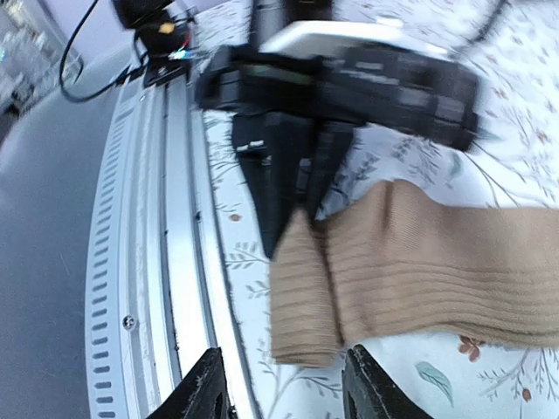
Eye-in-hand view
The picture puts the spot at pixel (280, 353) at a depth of 13.1 cm.
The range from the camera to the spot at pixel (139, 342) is 17.0 cm.
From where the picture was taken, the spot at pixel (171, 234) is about 21.2 cm away.
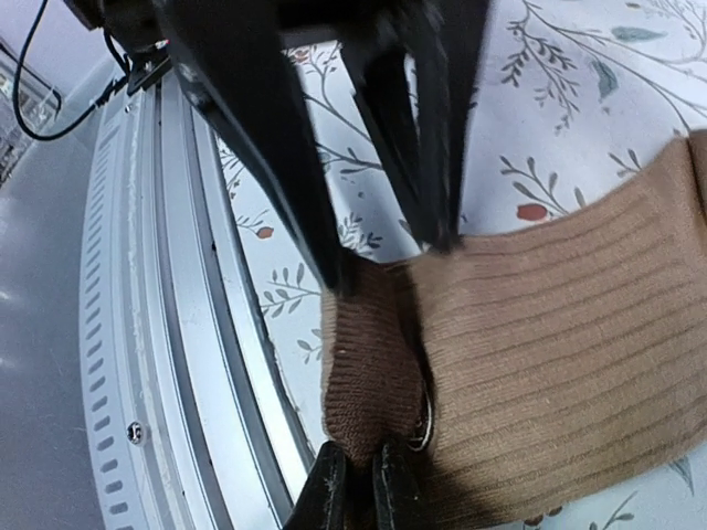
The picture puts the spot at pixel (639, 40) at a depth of 12.0 cm.
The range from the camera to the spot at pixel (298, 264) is 14.1 cm.
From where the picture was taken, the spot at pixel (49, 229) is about 26.7 cm away.
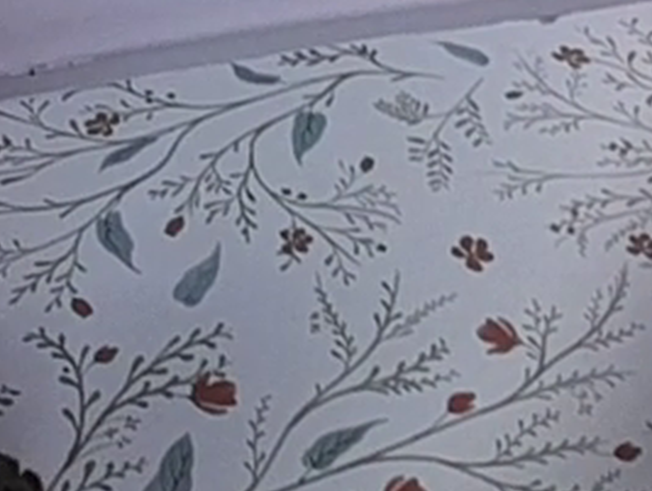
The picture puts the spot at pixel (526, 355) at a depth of 30.1 cm.
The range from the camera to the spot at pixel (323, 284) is 32.0 cm.
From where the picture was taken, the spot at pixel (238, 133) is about 37.0 cm away.
